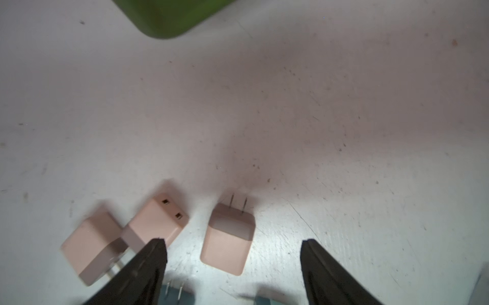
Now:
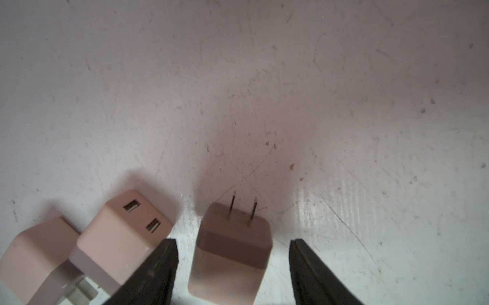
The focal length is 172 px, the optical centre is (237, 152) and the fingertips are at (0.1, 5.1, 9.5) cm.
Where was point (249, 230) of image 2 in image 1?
[241, 217]
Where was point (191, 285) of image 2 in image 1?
[202, 254]
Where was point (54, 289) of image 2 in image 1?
[105, 261]
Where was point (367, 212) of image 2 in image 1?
[315, 211]
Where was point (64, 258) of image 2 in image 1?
[114, 238]
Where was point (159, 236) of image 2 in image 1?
[183, 222]
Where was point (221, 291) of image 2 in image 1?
[222, 258]
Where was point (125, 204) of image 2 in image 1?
[162, 200]
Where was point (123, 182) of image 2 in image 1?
[158, 188]
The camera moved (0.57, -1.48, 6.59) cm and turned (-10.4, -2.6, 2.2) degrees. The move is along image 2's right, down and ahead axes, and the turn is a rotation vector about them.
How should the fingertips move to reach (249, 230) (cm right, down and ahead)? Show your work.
In image 1: (241, 217)
Lens distortion: small
With the camera's turn undone = (241, 217) rotated by (10.4, 2.6, -2.2) degrees = (250, 183)
Parallax in y = 183 - 230 = -47 px
Pixels from centre = 183 - 152 = 31 px
Depth = (focal length * move down - pixels from centre * move ahead) / parallax = (172 * (-1.48) - 31 * 6.59) / (-47) = (-254.56 - 204.29) / (-47) = -458.85 / (-47) = 9.8 cm
Right of the camera: about 0.7 cm
Down from the camera: about 4.2 cm
From the fingertips = (right, down, depth) - fingertips = (0.7, 4.2, 9.8) - (0.1, 5.1, 9.5) = (0.6, -0.9, 0.3) cm
Between the fingers? maybe
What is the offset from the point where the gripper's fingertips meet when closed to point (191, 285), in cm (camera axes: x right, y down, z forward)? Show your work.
In image 1: (202, 254)
Lens distortion: small
With the camera's turn undone = (202, 254) rotated by (10.4, 2.6, -2.2) degrees = (216, 216)
Parallax in y = 216 - 285 = -69 px
Pixels from centre = 216 - 152 = 64 px
Depth = (focal length * move down - pixels from centre * move ahead) / parallax = (172 * (-1.48) - 64 * 6.59) / (-69) = (-254.56 - 421.76) / (-69) = -676.32 / (-69) = 9.8 cm
Right of the camera: about -2.6 cm
Down from the camera: about 7.1 cm
From the fingertips = (right, down, depth) - fingertips = (-2.6, 7.1, 9.8) - (0.1, 5.1, 9.5) = (-2.7, 2.0, 0.3) cm
Between the fingers? no
